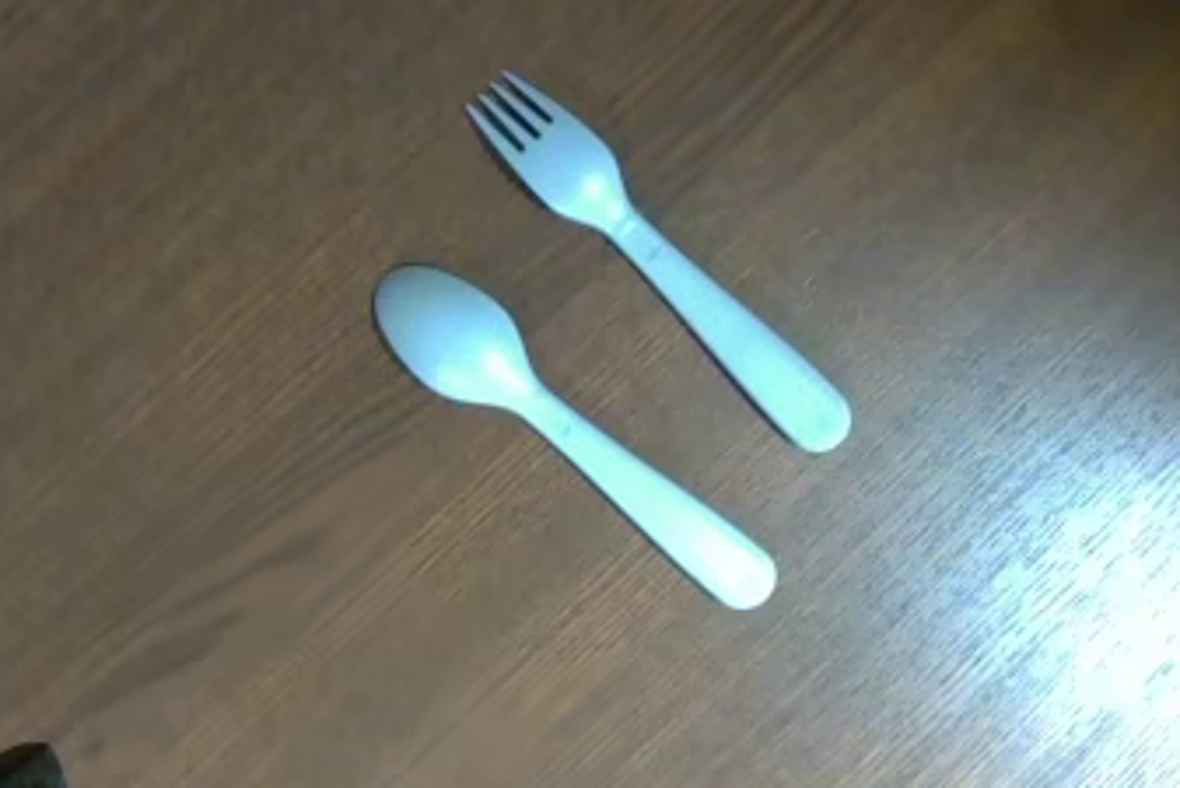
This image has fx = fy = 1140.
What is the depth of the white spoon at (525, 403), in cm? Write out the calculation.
Real size ≈ 15.7 cm
Edge pixels: (391, 278), (744, 608)
Size in the image = √((744 - 391)² + (608 - 278)²) = 483 px
Distance = focal length · real size / size in the image = 1140 · 15.7 / 483 = 37.1 cm
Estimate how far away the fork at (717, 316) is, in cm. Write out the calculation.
Real size ≈ 16.0 cm
Edge pixels: (490, 89), (841, 440)
Size in the image = √((841 - 490)² + (440 - 89)²) = 496 px
Distance = focal length · real size / size in the image = 1140 · 16.0 / 496 = 36.8 cm
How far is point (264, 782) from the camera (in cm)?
36.9
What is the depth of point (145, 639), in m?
0.360
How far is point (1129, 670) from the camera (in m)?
0.400
